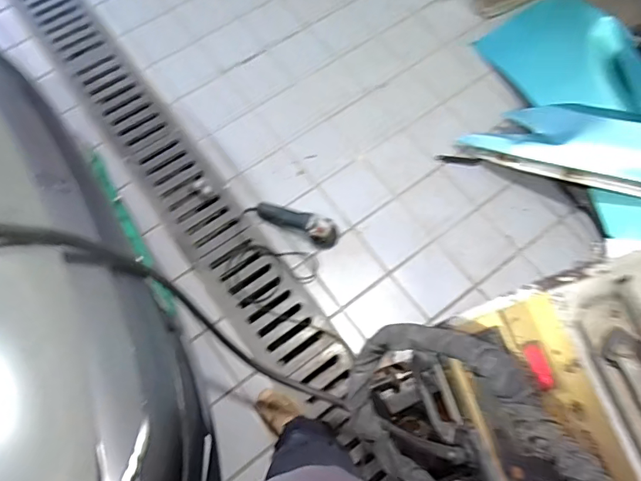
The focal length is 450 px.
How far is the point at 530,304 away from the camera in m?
0.643

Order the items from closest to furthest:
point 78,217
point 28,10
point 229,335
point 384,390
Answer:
point 78,217
point 384,390
point 229,335
point 28,10

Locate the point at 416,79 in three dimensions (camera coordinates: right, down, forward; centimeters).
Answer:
(38.2, -64.4, 185.3)

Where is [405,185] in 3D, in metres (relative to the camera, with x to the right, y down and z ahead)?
(0.314, -0.201, 1.696)

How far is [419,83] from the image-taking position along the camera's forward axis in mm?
1838

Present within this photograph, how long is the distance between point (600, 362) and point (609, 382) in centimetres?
2.6

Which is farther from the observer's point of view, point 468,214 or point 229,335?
point 468,214

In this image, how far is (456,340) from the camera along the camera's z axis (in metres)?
0.703

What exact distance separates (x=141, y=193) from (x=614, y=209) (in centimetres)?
162.6

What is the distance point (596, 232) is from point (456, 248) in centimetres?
45.6

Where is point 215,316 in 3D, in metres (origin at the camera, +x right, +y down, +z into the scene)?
(-0.349, 0.254, 1.477)

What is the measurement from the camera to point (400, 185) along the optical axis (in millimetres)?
1695

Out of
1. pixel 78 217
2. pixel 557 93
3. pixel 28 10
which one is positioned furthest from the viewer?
pixel 28 10

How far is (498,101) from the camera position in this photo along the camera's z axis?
176.7 cm

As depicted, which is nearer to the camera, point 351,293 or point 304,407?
point 304,407

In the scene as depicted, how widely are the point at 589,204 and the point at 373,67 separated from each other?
971mm

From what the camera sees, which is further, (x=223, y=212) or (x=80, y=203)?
(x=223, y=212)

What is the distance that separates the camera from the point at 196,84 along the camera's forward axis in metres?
1.787

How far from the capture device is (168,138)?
1.689 metres

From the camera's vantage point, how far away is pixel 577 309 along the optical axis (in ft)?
2.036

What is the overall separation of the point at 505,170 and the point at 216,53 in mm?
1228

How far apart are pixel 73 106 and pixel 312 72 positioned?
38.83 inches

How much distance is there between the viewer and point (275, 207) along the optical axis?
1.546m
